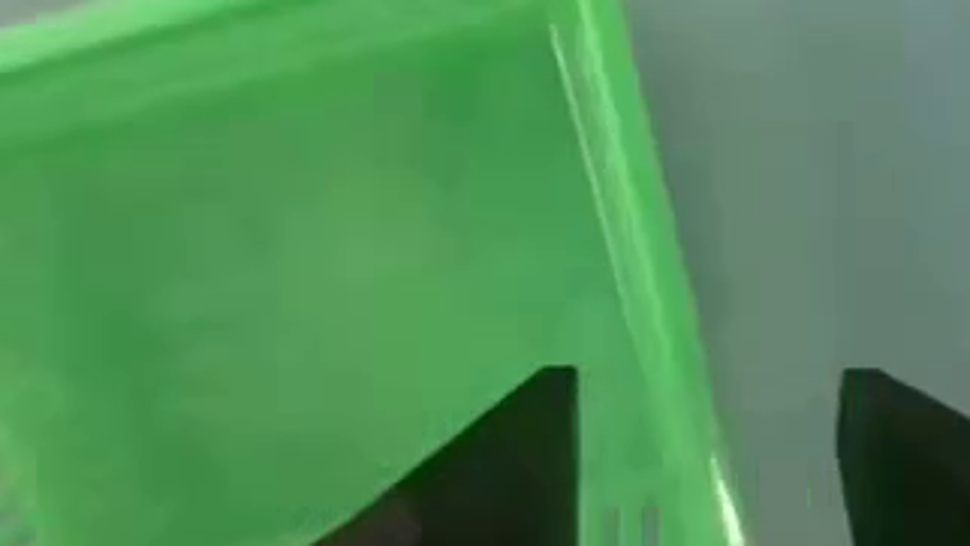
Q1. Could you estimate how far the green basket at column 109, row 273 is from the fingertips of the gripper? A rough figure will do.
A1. 13 cm.

